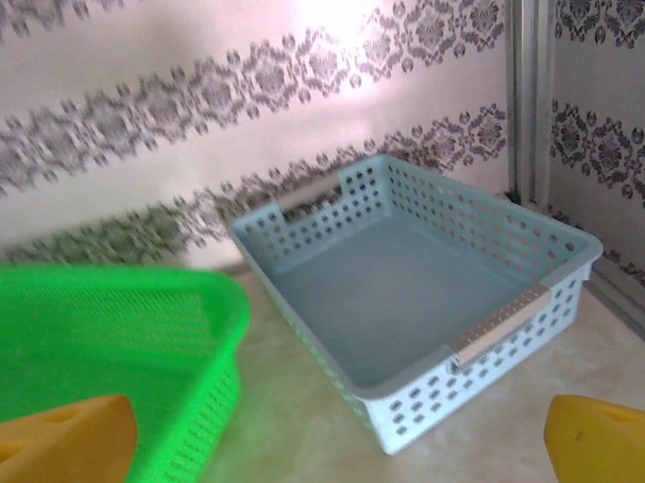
> In this image, would the light blue basket located at (420, 283) be right or left of the green basket located at (149, 334)?
Right.
> Moving forward 0.4m, would the gripper's fingertips stop short of the green basket located at (149, 334)?
No.
